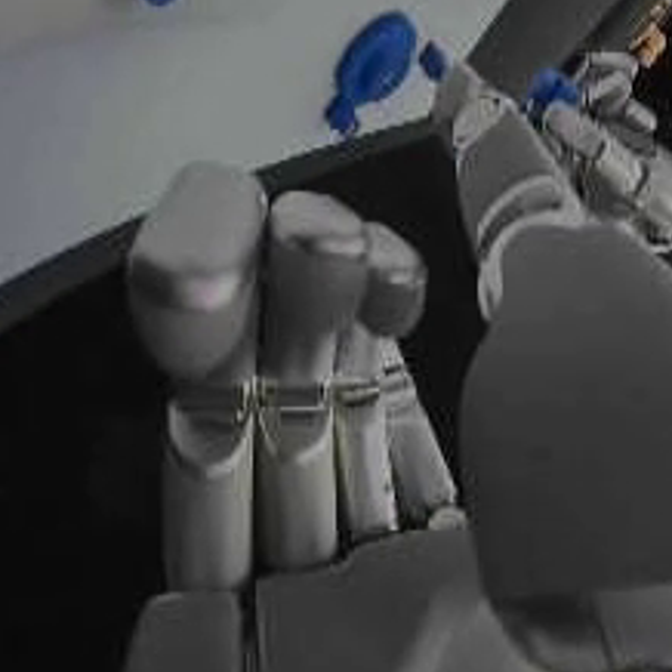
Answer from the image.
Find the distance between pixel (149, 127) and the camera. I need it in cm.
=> Its depth is about 18.3cm.
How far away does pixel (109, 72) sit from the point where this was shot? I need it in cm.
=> I'd say 14.4cm.
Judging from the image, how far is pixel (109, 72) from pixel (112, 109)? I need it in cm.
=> I'd say 1.8cm.
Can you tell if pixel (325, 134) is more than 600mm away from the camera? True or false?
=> False.
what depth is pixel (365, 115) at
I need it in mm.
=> I'd estimate 314mm.
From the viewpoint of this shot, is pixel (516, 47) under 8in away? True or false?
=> False.
